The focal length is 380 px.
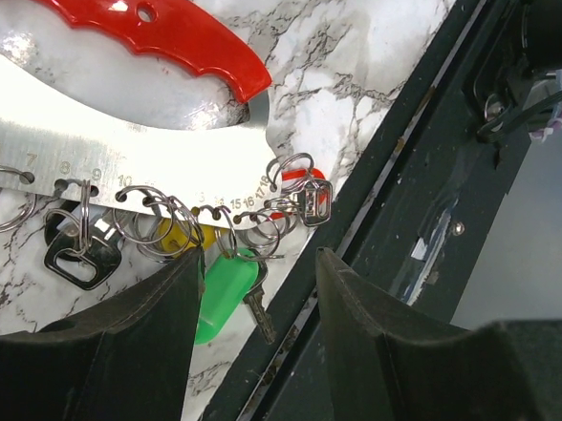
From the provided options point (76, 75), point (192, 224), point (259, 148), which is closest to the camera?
point (76, 75)

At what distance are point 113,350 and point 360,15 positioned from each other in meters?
0.216

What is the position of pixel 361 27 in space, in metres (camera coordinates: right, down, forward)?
(0.047, -0.106, 0.215)

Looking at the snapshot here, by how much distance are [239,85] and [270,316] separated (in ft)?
0.381

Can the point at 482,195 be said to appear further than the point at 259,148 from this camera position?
Yes

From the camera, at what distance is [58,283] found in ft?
0.441

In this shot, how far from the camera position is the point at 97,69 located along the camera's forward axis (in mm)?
136

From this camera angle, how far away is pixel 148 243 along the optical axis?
0.151 m

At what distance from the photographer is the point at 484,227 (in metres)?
0.314

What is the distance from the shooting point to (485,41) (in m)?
0.295

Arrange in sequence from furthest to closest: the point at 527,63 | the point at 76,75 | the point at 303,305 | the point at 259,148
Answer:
the point at 527,63 → the point at 303,305 → the point at 259,148 → the point at 76,75

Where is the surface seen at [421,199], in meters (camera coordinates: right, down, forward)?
(0.099, -0.008, 0.265)

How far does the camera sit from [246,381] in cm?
19.2

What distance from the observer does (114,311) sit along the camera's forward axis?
0.274ft

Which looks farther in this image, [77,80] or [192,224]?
[192,224]

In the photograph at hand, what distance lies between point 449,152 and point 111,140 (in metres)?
0.236

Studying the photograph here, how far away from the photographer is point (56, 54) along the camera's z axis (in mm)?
128

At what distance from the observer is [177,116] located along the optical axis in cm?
15.6

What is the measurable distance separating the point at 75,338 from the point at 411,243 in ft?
0.774

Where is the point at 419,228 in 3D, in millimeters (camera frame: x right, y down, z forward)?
(97, 13, 265)

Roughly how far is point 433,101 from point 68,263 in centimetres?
24.7

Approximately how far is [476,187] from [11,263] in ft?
1.010
